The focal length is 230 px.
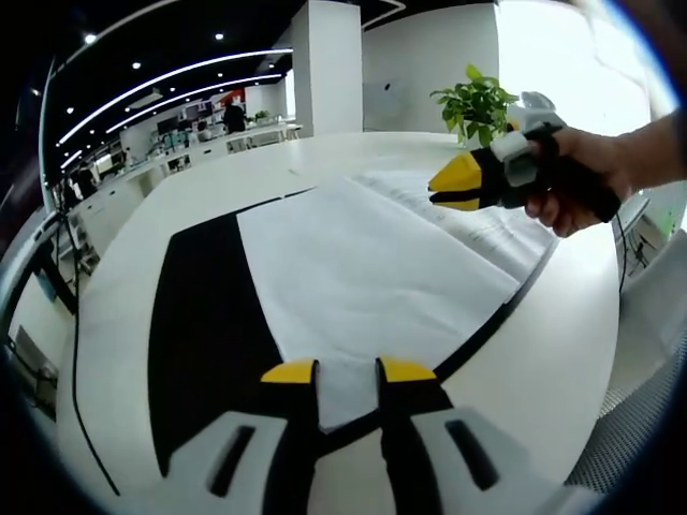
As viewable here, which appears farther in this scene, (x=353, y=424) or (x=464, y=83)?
(x=464, y=83)

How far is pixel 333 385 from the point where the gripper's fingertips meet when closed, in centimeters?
1.7

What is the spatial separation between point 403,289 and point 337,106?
2.99 metres

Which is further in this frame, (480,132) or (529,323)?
(480,132)

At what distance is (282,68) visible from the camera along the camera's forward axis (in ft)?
15.37

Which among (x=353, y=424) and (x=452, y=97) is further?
(x=452, y=97)

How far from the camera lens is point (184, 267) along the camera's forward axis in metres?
0.20

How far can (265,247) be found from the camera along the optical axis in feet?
0.73

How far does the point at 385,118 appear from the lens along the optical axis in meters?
2.95

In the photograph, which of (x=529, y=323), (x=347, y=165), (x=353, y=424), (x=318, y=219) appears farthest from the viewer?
(x=347, y=165)

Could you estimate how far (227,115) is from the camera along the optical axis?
3.27m

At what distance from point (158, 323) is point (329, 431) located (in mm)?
168

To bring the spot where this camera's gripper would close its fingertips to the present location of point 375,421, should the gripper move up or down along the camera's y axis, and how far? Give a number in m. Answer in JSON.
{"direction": "down", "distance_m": 0.026}

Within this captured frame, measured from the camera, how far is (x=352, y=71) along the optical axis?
2.19 metres

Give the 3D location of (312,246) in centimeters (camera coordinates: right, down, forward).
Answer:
(-3.2, -1.1, 21.7)

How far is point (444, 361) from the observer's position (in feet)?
0.39

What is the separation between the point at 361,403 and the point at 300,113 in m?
3.23

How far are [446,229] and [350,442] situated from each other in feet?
0.69

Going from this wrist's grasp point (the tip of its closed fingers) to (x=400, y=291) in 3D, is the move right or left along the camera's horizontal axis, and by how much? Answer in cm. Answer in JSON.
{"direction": "right", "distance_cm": 3.7}

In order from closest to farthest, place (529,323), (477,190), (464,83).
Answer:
(529,323)
(477,190)
(464,83)

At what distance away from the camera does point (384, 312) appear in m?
0.15

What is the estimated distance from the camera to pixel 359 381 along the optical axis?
112 mm

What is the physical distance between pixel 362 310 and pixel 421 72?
3278 mm

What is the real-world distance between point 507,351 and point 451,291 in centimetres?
6.4

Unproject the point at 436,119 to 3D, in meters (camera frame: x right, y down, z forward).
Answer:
(1.134, -1.733, 2.285)

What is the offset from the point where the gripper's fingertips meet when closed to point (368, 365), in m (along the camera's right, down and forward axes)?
(0.010, 0.003, 0.004)

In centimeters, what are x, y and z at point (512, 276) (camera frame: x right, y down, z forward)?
(14.8, 1.6, 16.0)
